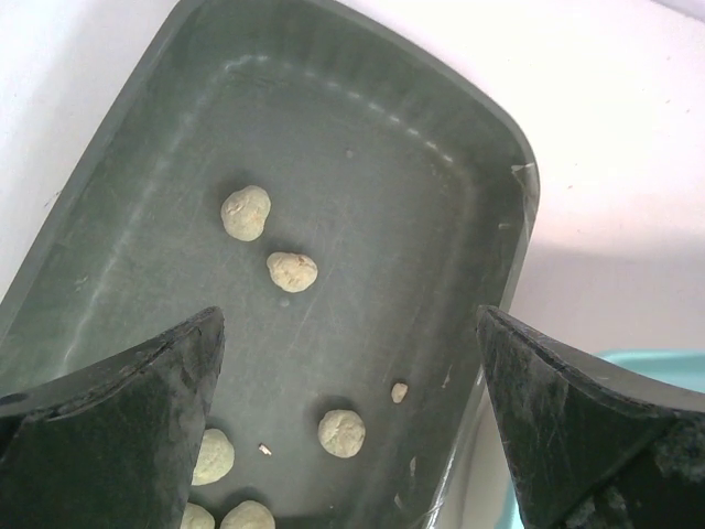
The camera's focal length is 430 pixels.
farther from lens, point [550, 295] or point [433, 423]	point [550, 295]
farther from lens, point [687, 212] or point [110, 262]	point [687, 212]
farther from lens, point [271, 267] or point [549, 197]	point [549, 197]
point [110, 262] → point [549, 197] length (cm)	34
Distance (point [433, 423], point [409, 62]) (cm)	24
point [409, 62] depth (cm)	27
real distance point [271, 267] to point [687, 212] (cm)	41
